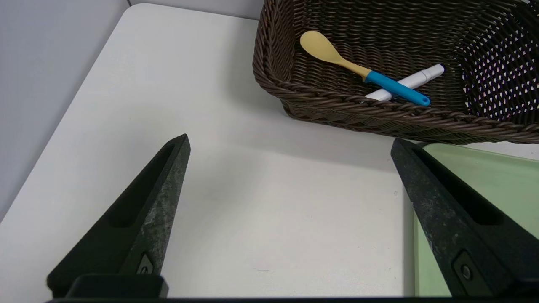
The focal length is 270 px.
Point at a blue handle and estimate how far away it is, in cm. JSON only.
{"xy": [386, 82], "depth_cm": 32.1}
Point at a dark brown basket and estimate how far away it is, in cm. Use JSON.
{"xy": [397, 36], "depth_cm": 36.4}
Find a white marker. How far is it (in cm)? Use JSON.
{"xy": [423, 76], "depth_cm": 33.6}
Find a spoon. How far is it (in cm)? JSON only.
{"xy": [315, 43], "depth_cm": 35.6}
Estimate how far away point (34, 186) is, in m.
0.297
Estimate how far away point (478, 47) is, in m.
0.346
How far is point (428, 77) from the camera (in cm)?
33.8
